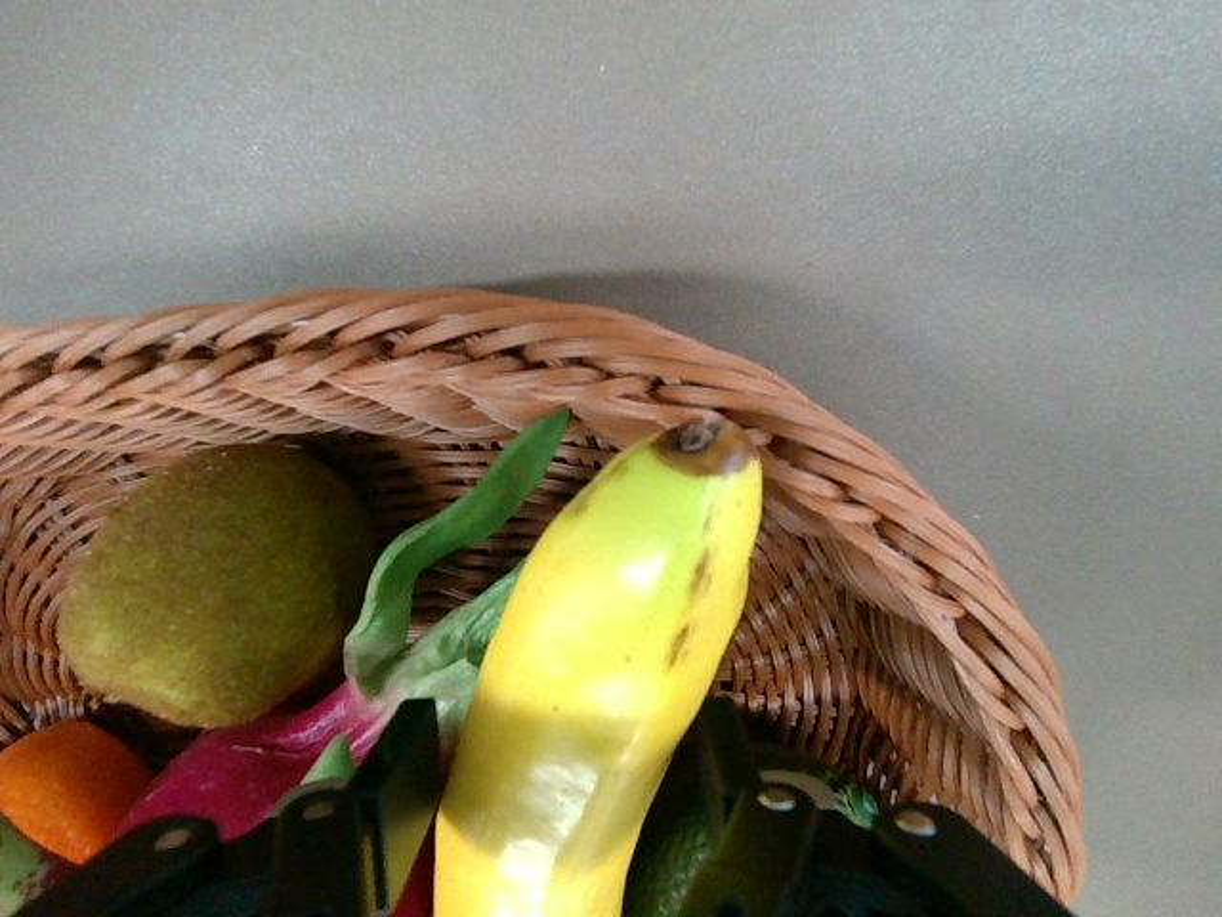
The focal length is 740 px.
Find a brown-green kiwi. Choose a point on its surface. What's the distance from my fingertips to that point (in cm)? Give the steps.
Where the fingertips would meet: pixel (567, 730), depth ~ 16.4 cm
Brown-green kiwi: pixel (214, 591), depth ~ 15.2 cm
Forward = object depth - fingertip depth = 15.2 - 16.4 = -1.2 cm
Right of the fingertips ~ -7.2 cm
Down from the fingertips ~ -3.3 cm
Distance = sqrt(forward**2 + right**2 + down**2) = sqrt((-1.2)**2 + (-7.2)**2 + (-3.3)**2) = 8.0 cm
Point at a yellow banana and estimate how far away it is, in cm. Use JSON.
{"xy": [613, 635], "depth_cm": 10.9}
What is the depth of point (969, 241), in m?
0.170
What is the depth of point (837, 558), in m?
0.168
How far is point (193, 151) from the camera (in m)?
0.186
